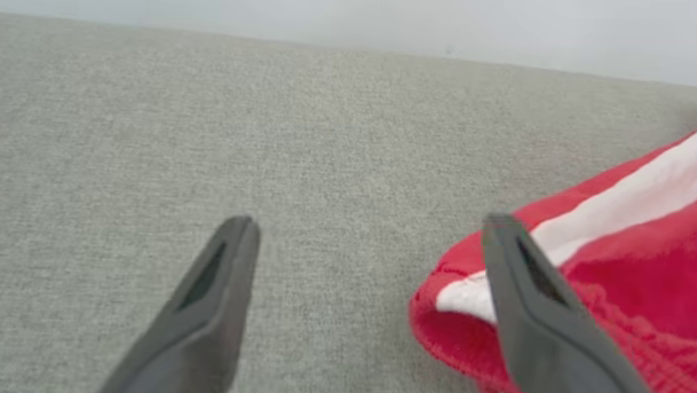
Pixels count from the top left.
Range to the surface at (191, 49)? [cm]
Approximately 31.9 centimeters

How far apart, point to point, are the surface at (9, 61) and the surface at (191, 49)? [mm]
Approximately 92 millimeters

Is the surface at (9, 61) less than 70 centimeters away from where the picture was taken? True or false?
True

